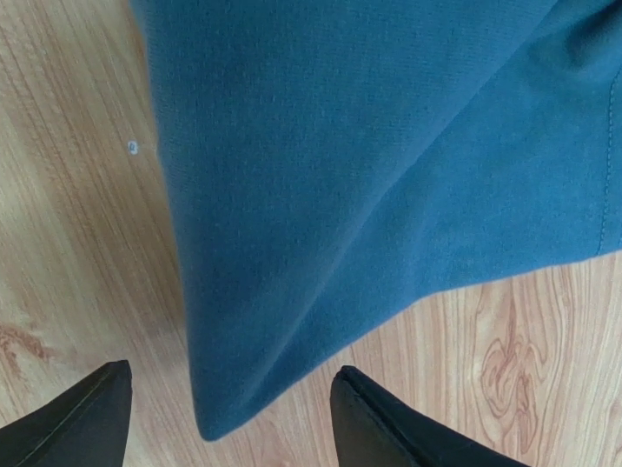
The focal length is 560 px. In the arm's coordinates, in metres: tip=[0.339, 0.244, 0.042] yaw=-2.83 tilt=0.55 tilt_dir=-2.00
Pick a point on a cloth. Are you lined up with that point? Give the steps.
Cloth: pixel (519, 115)
Going straight down, the gripper lands at: (227, 373)
Error right in the image: about 0.094 m
Error up in the image: about 0.059 m
Image right, in the arm's axes = (cos(yaw), sin(yaw)) = (cos(-2.83), sin(-2.83)) = (-0.952, -0.307)
Image up, in the arm's axes = (-sin(yaw), cos(yaw)) = (0.307, -0.952)
Move = error right * image right + error up * image up = 0.094 * (-0.952, -0.307) + 0.059 * (0.307, -0.952) = (-0.071, -0.085) m
Target = tip + move = (0.339, 0.244) + (-0.071, -0.085) = (0.268, 0.159) m
Length of the move = sqrt((-0.071)^2 + (-0.085)^2) = 0.111 m
Lined up (within 0.02 m)? 0.111 >= 0.02, so no
